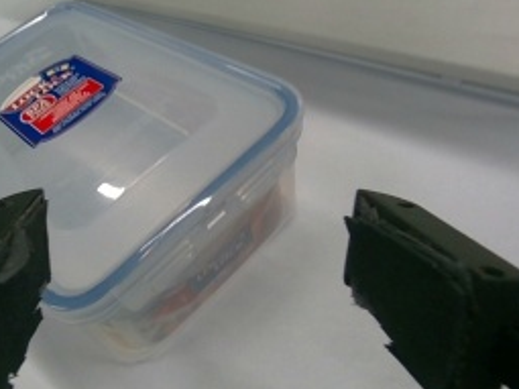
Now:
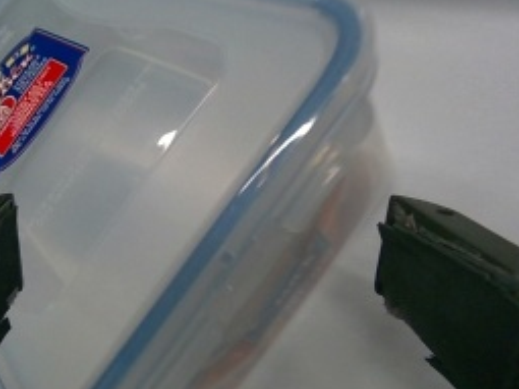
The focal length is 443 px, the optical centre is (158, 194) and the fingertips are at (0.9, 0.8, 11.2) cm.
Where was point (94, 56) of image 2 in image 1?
[124, 86]
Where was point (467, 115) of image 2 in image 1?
[341, 181]
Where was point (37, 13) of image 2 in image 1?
[74, 45]
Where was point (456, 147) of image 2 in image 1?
[332, 199]
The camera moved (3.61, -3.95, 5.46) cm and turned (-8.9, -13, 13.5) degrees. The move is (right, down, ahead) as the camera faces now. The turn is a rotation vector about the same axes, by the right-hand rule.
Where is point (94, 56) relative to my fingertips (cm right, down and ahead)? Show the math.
In image 1: (124, 86)
Lens distortion: small
Corrected for the turn = (124, 86) rotated by (8.9, 13, -13.5) degrees = (191, 9)
Parallax in x = 191 - 94 = 97 px
Pixels from centre = 191 - 158 = 33 px
Depth = (focal length · move right - pixels from centre · move ahead) / parallax = (443 · 3.61 - 33 · 5.46) / 97 = (1599.23 - 180.18) / 97 = 1419.05 / 97 = 14.6 cm
Right of the camera = (x - centre x) · depth / focal length = (94 - 158) · 14.6 / 443 = -2.1 cm
Down from the camera = (y - centre y) · depth / focal length = (56 - 194) · 14.6 / 443 = -4.5 cm
From the fingertips = (right, down, depth) - fingertips = (-2.1, -4.5, 14.6) - (0.9, 0.8, 11.2) = (-3.0, -5.3, 3.4) cm
Between the fingers? no
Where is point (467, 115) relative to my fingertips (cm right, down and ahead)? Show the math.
In image 1: (341, 181)
Lens distortion: small
Corrected for the turn = (341, 181) rotated by (8.9, 13, -13.5) degrees = (461, 42)
Parallax in y = 42 - 115 = -73 px
Pixels from centre = 42 - 194 = -152 px
Depth = (focal length · move down - pixels from centre · move ahead) / parallax = (443 · (-3.95) - (-152) · 5.46) / (-73) = (-1749.85 - (-829.92)) / (-73) = -919.93 / (-73) = 12.6 cm
Right of the camera = (x - centre x) · depth / focal length = (467 - 158) · 12.6 / 443 = 8.8 cm
Down from the camera = (y - centre y) · depth / focal length = (115 - 194) · 12.6 / 443 = -2.2 cm
From the fingertips = (right, down, depth) - fingertips = (8.8, -2.2, 12.6) - (0.9, 0.8, 11.2) = (7.9, -3.0, 1.4) cm
Between the fingers? no
